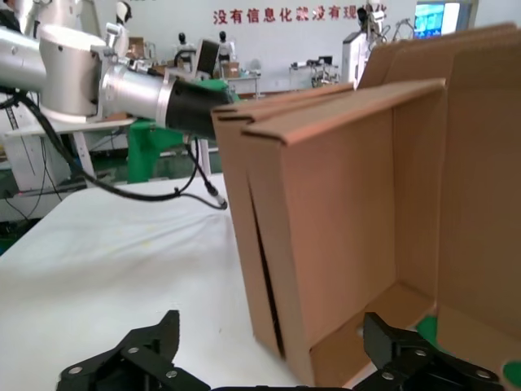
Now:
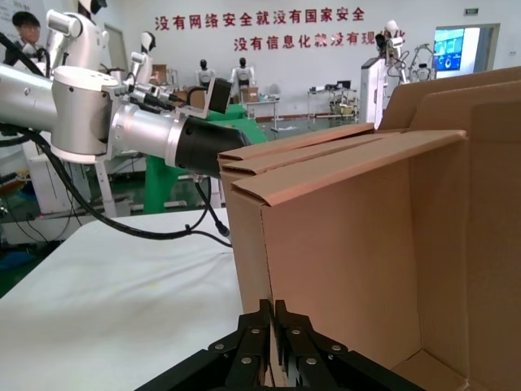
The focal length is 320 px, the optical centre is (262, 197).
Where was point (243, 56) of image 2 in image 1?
[223, 30]
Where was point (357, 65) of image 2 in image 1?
[339, 40]
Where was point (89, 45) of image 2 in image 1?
[61, 13]
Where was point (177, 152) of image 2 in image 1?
[168, 112]
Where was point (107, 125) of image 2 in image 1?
[97, 86]
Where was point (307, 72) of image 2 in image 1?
[288, 47]
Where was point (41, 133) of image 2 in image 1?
[28, 95]
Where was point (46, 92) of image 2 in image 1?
[34, 52]
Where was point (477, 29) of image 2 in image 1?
[457, 5]
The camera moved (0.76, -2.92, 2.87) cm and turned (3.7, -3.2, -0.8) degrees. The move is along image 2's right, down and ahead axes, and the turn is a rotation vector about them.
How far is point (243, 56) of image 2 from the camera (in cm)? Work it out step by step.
Same point in image 1: (223, 30)
Lens distortion: small
Without the rotation = (223, 30) rotated by (-3.7, 3.2, 0.8) degrees = (244, 56)
Disparity in x = 244 − 243 = 1 px, too small to triangulate
Depth by eye ≈ 576.6 cm
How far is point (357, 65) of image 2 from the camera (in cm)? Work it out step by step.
Same point in image 1: (339, 40)
Lens distortion: small
Without the rotation = (339, 40) rotated by (-3.7, 3.2, 0.8) degrees = (358, 64)
Disparity in x = 358 − 357 = 1 px, too small to triangulate
Depth by eye ≈ 603.6 cm
